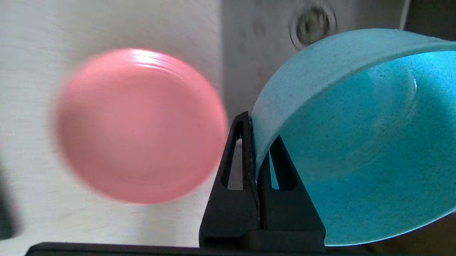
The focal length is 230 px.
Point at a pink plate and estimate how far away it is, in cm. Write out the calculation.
Pixel: (141, 122)
Edge pixels: (126, 201), (154, 52)
Apparent size = √((154 - 126)² + (201 - 52)²) = 152 px
True size ≈ 18.8 cm
Depth = focal length × true size / apparent size = 230 × 18.8 / 152 = 28.4 cm
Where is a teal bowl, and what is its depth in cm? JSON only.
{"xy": [382, 186], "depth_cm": 17.1}
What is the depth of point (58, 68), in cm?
25.3
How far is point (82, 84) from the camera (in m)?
0.256
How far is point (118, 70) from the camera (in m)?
0.261
